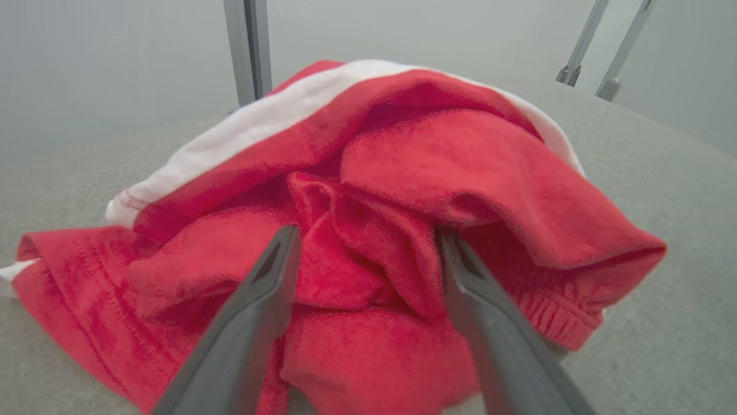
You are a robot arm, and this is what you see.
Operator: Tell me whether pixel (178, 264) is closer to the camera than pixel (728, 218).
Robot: Yes
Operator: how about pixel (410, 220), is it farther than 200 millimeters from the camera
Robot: No
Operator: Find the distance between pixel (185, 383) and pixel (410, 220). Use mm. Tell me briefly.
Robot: Just about 64 millimeters.
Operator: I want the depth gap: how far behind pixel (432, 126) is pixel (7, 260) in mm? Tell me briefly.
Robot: Around 54 millimeters deeper.
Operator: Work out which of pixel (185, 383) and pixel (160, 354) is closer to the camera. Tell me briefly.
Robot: It looks like pixel (185, 383) is nearer.
